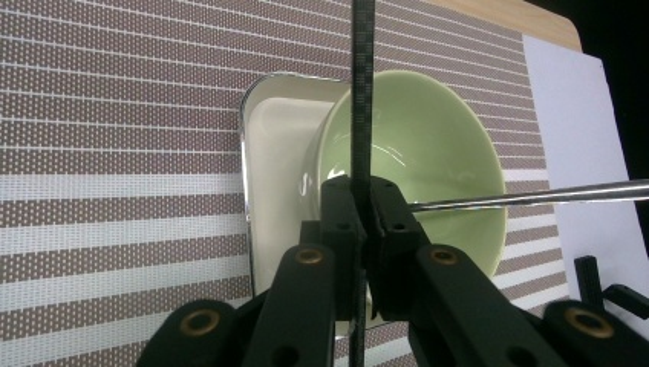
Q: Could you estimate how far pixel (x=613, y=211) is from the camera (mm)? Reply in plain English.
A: From the viewpoint of this photo, pixel (x=613, y=211) is 388 millimetres away.
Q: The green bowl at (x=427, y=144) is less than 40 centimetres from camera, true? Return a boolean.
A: true
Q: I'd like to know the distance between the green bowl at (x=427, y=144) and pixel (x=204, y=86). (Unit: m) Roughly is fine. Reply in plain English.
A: The direct distance between the green bowl at (x=427, y=144) and pixel (x=204, y=86) works out to 0.14 metres.
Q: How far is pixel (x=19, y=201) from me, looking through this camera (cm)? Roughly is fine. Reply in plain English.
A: Measured from the camera, pixel (x=19, y=201) is 14 centimetres away.
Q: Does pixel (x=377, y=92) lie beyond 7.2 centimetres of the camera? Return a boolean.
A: true
